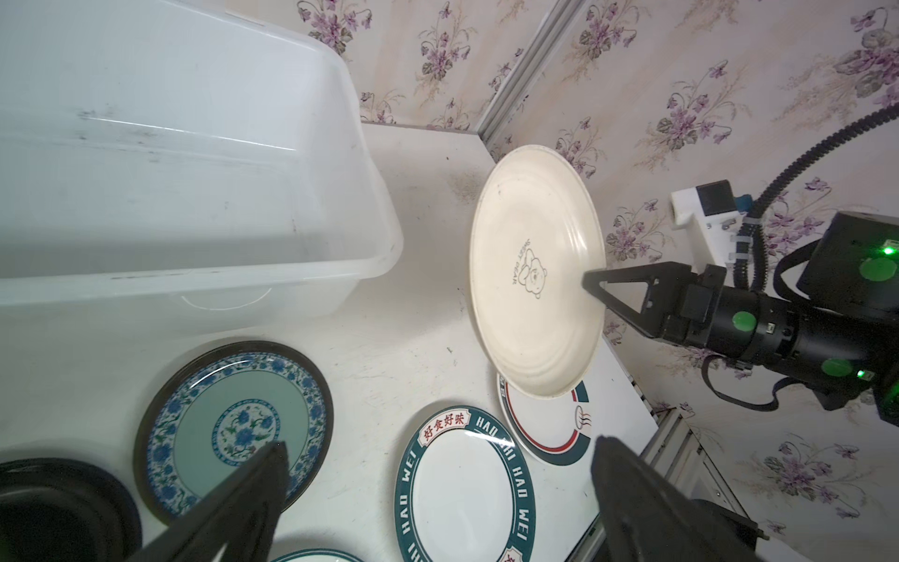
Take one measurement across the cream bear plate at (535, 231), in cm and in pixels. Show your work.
Physical span ≈ 19.8 cm
Opposite edges: (534, 396), (539, 146)
Span in pixels = sqrt((539 - 534)^2 + (396 - 146)^2) = 250 px
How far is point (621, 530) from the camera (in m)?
0.083
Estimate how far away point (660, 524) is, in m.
0.068
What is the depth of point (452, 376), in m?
0.429
